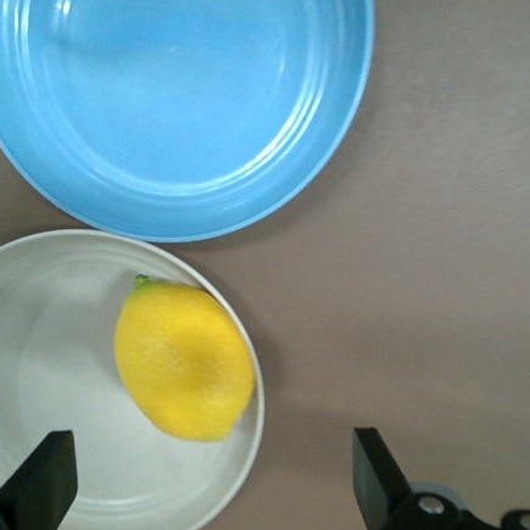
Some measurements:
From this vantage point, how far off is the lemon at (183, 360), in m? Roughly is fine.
approx. 0.22 m
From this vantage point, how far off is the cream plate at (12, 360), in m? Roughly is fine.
approx. 0.27 m
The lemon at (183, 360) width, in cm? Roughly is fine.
approx. 7 cm
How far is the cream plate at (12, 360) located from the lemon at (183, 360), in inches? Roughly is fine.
approx. 5 in
